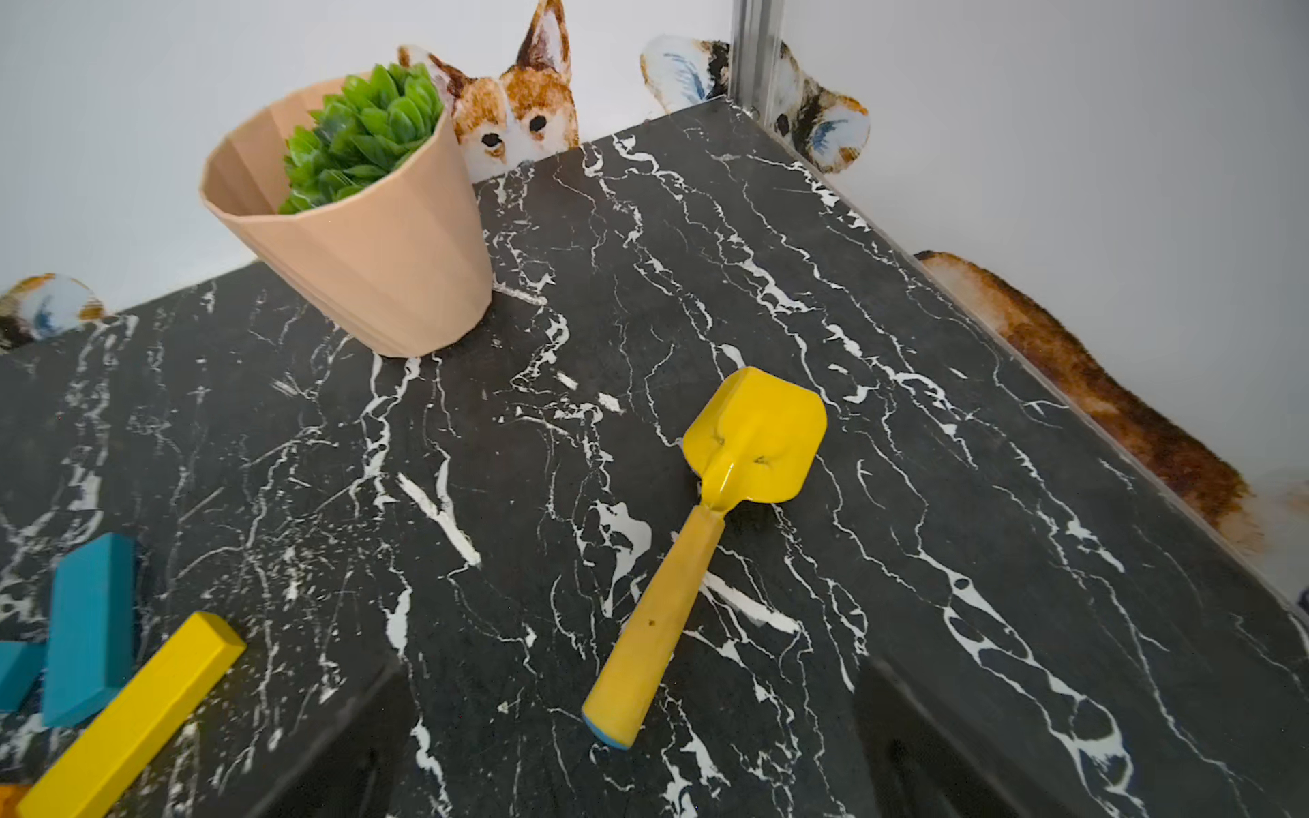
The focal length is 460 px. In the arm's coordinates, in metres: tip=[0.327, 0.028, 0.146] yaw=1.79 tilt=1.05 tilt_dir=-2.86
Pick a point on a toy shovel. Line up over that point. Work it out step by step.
Toy shovel: at (676, 588)
Where the gripper would land: (673, 710)
Error right in the image ≈ 0.004 m
Error up in the image ≈ 0.042 m
Image right, in the arm's axes = (cos(yaw), sin(yaw)) = (cos(1.79), sin(1.79)) = (-0.217, 0.976)
Image up, in the arm's axes = (-sin(yaw), cos(yaw)) = (-0.976, -0.217)
Move = error right · image right + error up · image up = 0.004 · (-0.217, 0.976) + 0.042 · (-0.976, -0.217) = (-0.042, -0.005) m
Target = tip + move = (0.327, 0.028) + (-0.042, -0.005) = (0.285, 0.023) m
Length of the move = √((-0.042)² + (-0.005)²) = 0.042 m
Lined up to begin with (within 0.02 m)? 0.042 ≥ 0.02, so no
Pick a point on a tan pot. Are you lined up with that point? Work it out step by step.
Tan pot: at (367, 268)
Where the gripper would land: (673, 710)
Error right in the image ≈ -0.155 m
Error up in the image ≈ 0.188 m
Image right, in the arm's axes = (cos(yaw), sin(yaw)) = (cos(1.79), sin(1.79)) = (-0.217, 0.976)
Image up, in the arm's axes = (-sin(yaw), cos(yaw)) = (-0.976, -0.217)
Move = error right · image right + error up · image up = -0.155 · (-0.217, 0.976) + 0.188 · (-0.976, -0.217) = (-0.150, -0.192) m
Target = tip + move = (0.327, 0.028) + (-0.150, -0.192) = (0.177, -0.164) m
Length of the move = √((-0.150)² + (-0.192)²) = 0.244 m
Lined up (within 0.02 m)? 0.244 ≥ 0.02, so no
